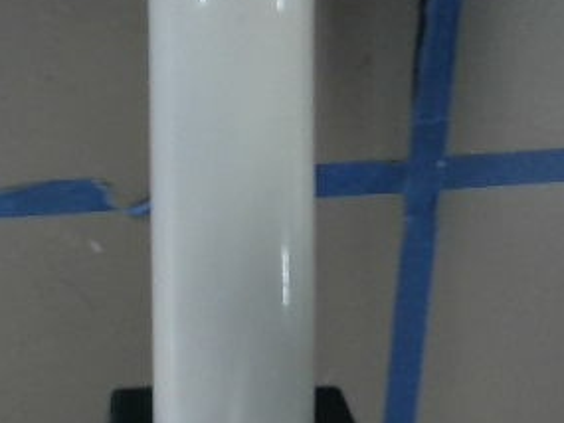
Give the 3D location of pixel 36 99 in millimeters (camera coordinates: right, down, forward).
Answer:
(-60, -27, 218)

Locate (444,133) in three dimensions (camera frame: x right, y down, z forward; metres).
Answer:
(0.042, -0.021, 0.244)

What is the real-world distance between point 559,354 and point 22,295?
0.157m

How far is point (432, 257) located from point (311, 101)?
0.131 m

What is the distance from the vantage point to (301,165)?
13.8 cm

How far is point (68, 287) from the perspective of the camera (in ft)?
0.802

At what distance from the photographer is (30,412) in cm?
26.1

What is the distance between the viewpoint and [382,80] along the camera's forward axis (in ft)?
0.765

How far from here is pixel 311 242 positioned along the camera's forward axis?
14.2cm

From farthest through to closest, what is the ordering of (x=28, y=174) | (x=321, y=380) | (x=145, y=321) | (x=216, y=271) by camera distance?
(x=321, y=380) → (x=145, y=321) → (x=28, y=174) → (x=216, y=271)

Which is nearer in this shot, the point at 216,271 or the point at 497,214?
the point at 216,271

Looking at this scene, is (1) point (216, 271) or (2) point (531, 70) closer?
(1) point (216, 271)

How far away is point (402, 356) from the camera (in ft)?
0.905

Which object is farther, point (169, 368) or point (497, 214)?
point (497, 214)

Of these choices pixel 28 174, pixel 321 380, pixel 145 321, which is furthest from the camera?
pixel 321 380

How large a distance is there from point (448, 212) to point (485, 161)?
0.017 metres

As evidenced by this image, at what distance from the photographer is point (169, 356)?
0.138m

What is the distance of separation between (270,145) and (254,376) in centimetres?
3.4

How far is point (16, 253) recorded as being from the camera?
0.237 meters

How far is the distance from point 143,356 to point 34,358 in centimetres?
3.0

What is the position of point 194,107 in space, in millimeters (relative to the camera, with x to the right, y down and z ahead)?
(-13, -15, 132)

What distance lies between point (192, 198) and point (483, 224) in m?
0.143

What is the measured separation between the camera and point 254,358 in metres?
0.137
